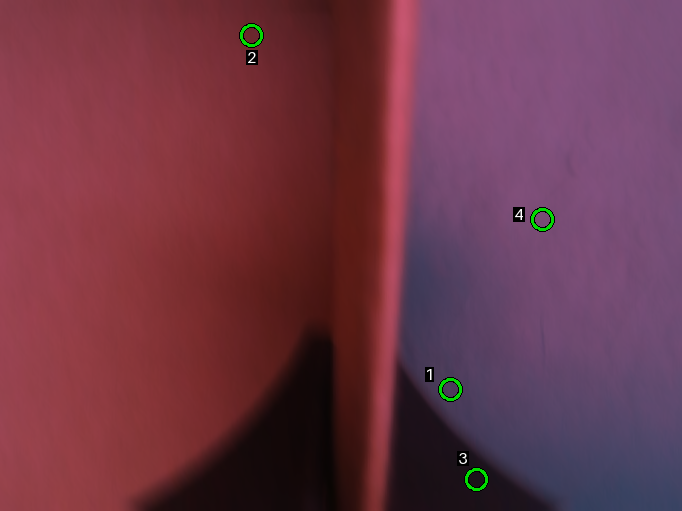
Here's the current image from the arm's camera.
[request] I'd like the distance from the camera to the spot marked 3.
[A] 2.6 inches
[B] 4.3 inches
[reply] [A] 2.6 inches
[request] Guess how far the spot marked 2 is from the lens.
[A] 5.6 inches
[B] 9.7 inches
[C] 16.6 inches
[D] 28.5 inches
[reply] [A] 5.6 inches
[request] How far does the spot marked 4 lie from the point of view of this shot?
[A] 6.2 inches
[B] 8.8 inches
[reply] [A] 6.2 inches
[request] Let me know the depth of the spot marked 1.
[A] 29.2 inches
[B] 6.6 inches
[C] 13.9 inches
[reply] [B] 6.6 inches
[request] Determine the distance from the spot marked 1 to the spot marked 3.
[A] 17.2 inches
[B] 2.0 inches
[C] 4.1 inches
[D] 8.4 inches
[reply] [C] 4.1 inches
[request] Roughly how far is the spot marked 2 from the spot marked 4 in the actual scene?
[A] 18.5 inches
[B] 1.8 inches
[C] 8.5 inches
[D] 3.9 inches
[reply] [D] 3.9 inches
